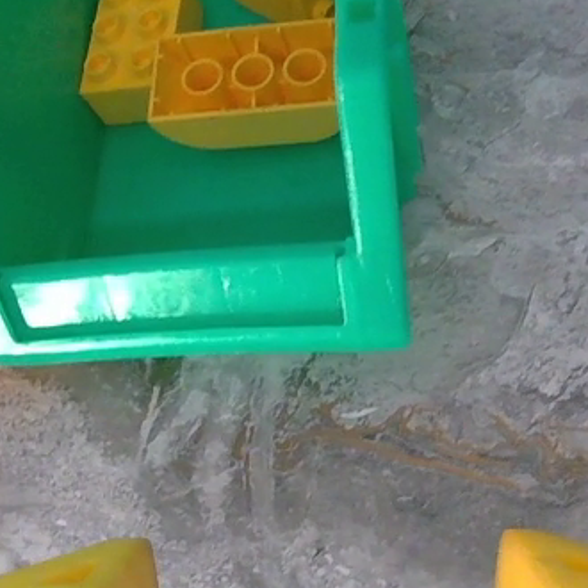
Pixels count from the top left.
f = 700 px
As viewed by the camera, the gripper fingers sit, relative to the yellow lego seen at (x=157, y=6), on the right.
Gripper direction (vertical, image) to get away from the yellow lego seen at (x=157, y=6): down.
